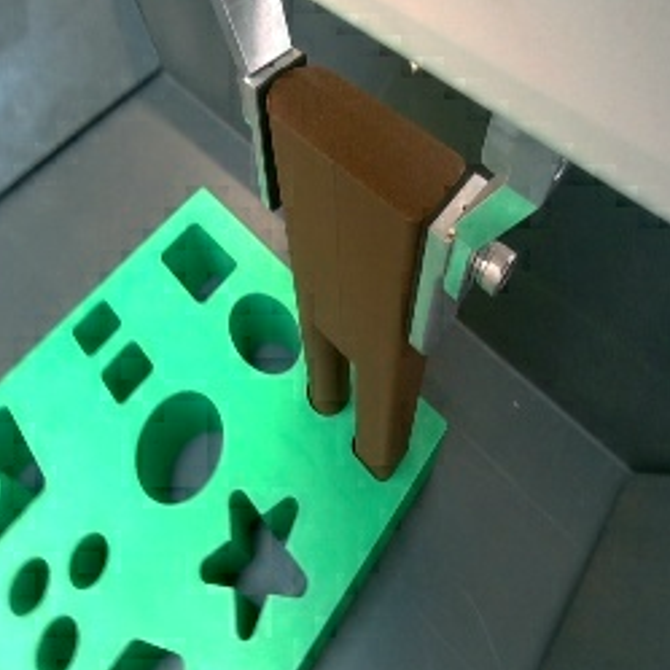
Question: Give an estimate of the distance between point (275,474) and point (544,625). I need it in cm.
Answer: 16.9

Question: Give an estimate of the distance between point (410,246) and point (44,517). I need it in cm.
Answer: 24.0

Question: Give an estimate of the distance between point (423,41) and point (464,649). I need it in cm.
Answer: 24.7

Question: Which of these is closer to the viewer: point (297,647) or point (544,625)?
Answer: point (297,647)

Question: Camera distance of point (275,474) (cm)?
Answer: 23.5

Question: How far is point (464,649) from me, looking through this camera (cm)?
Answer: 24.0

